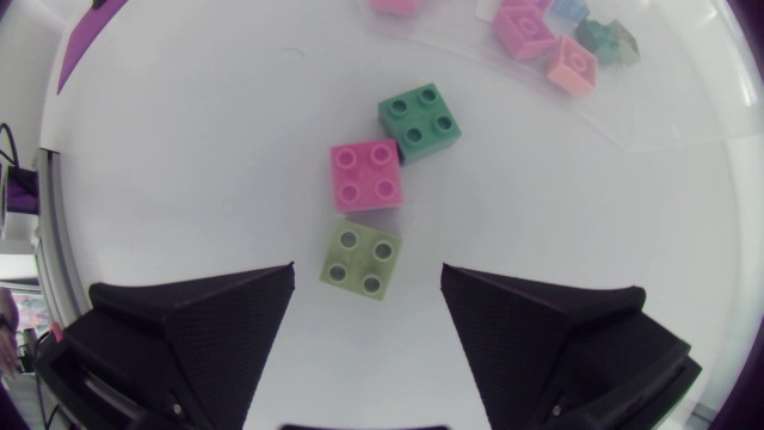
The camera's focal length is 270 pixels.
The pink brick at (367, 176) is the target; the vertical direction the lime brick at (362, 258) needs to travel in the image is up.
The way the green brick at (420, 122) must go, vertically in the frame, to land at the lime brick at (362, 258) is down.
